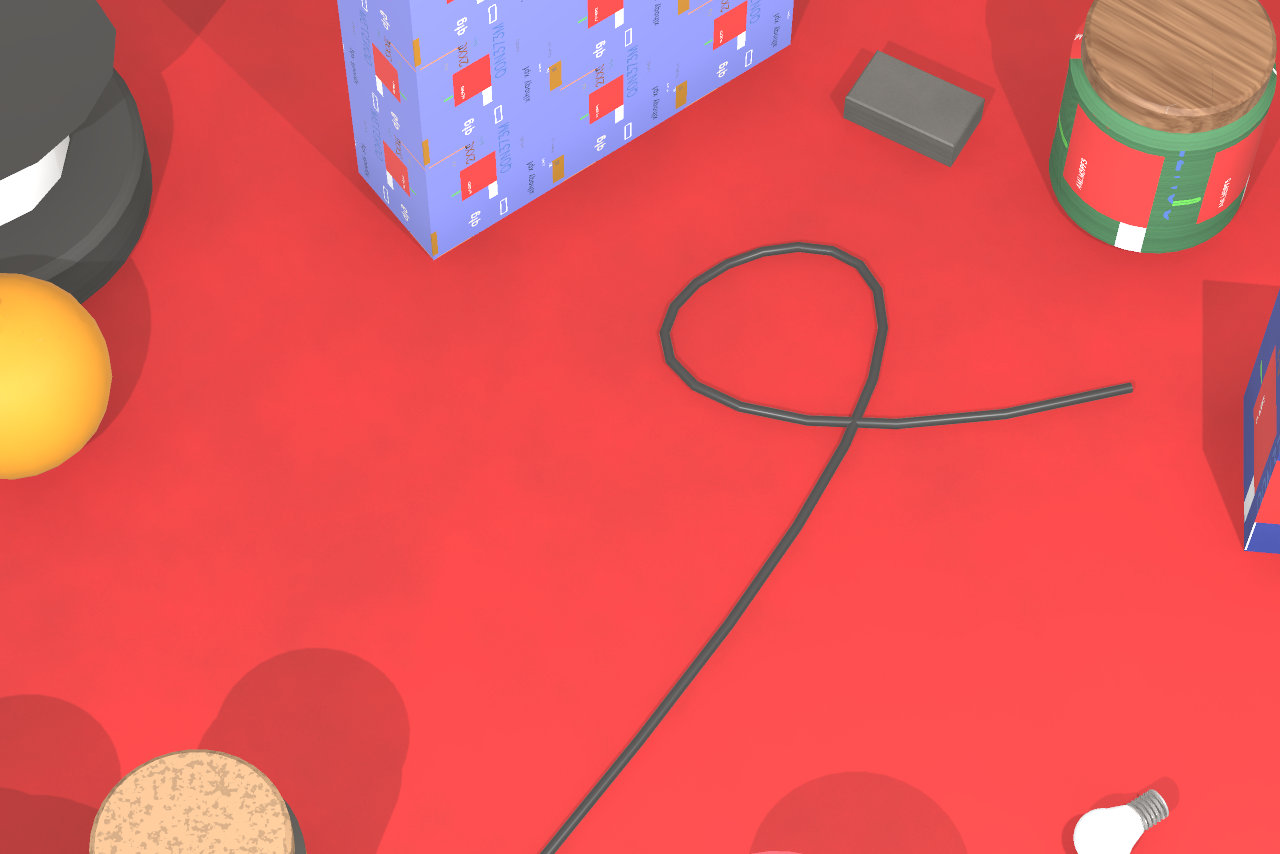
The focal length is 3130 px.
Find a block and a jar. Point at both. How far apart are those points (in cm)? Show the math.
Block: at (913, 108), depth ≈ 128.3 cm
Jar: at (1162, 119), depth ≈ 118.8 cm
Gap in the image plane ≈ 8.7 cm
Depth gap = 128.3 - 118.8 = 9.5 cm
Distance = √(gap in the image plane² + depth gap²) = √(8.7² + 9.5²) = 12.9 cm
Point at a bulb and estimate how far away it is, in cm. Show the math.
Location: (1119, 825)
Edges: (1074, 844), (1168, 811)
Size in the image = √((1168 - 1074)² + (844 - 811)²) = 100 px
Actual size ≈ 3.8 cm
Depth = focal length · actual size / size in the image = 3130 · 3.8 / 100 = 118.9 cm
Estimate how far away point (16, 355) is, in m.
1.156
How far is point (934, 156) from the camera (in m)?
1.286
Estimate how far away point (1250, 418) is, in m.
1.208
